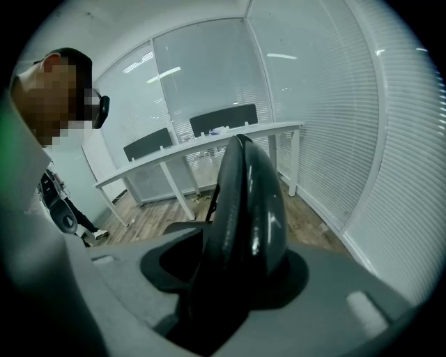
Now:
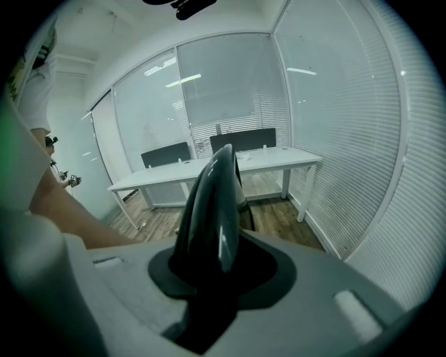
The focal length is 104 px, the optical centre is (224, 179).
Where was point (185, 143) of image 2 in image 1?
[166, 130]
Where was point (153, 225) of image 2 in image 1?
[142, 220]
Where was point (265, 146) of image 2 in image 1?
[246, 122]
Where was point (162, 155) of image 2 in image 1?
[144, 146]
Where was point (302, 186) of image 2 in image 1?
[289, 163]
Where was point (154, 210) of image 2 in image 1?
[142, 206]
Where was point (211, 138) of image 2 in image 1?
[191, 122]
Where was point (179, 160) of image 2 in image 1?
[161, 147]
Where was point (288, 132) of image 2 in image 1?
[269, 109]
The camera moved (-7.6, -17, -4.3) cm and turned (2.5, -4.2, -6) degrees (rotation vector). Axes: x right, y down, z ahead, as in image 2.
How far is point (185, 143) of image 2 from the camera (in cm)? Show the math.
Match in image 1: (166, 130)
Lens distortion: too large to triangulate
Depth ≈ 123.6 cm
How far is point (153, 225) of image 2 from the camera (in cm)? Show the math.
Match in image 1: (142, 220)
Lens distortion: too large to triangulate
Depth ≈ 133.2 cm
